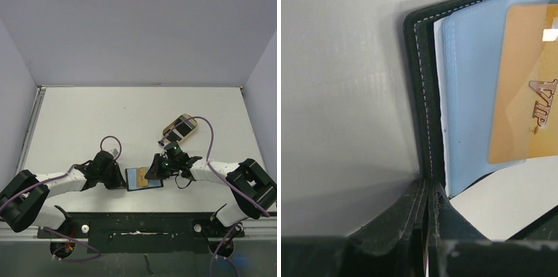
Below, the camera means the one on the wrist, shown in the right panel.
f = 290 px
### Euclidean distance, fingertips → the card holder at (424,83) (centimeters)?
5.6

